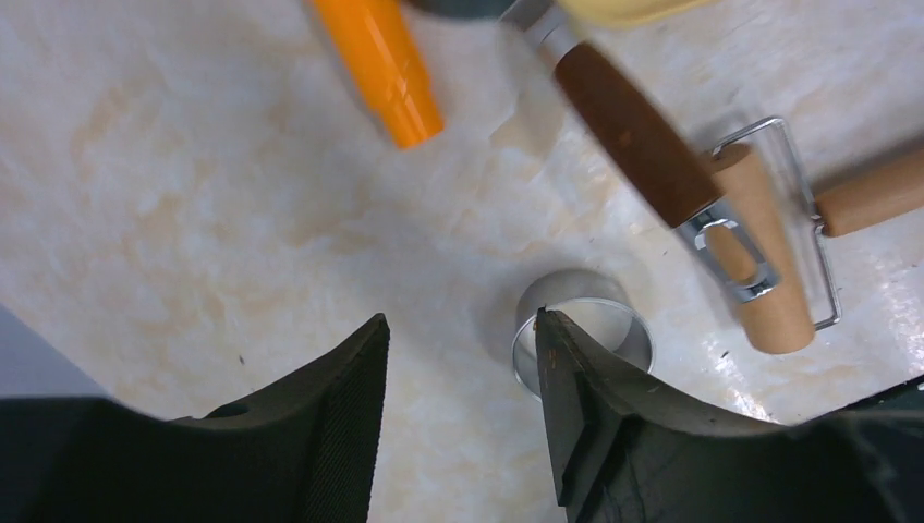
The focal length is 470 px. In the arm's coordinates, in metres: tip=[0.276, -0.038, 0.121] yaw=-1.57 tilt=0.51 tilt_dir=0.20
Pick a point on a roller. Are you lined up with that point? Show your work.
Roller: at (880, 195)
Spot straight below the gripper: (491, 226)
Error right in the picture: about 0.173 m
Error up in the picture: about 0.026 m
Picture right, in the arm's axes = (cos(yaw), sin(yaw)) = (cos(-1.57), sin(-1.57)) = (0.001, -1.000)
Picture up, in the arm's axes = (-sin(yaw), cos(yaw)) = (1.000, 0.001)
Move = error right * picture right + error up * picture up = 0.173 * (0.001, -1.000) + 0.026 * (1.000, 0.001) = (0.026, -0.173) m
Goal = tip + move = (0.276, -0.038) + (0.026, -0.173) = (0.302, -0.211) m
Distance to move = sqrt(0.026^2 + (-0.173)^2) = 0.175 m
Lined up (within 0.02 m)? 0.175 >= 0.02, so no
